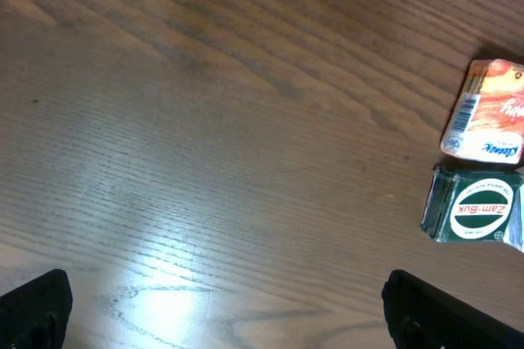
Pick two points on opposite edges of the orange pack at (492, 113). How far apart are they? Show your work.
Actual span ≈ 7.2 cm
Opposite edges: (477, 159), (510, 62)
Span in the image = √((510 − 477)² + (159 − 62)²) = 102 px
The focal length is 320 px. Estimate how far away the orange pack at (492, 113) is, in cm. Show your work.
Distance = focal length × actual span / span in the image = 320 × 7.2 / 102 = 22.6 cm
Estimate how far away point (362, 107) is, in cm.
25.4
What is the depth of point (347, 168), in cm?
26.9
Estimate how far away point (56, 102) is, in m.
0.23
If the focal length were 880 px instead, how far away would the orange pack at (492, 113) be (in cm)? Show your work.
Distance = focal length × actual span / span in the image = 880 × 7.2 / 102 = 62.1 cm
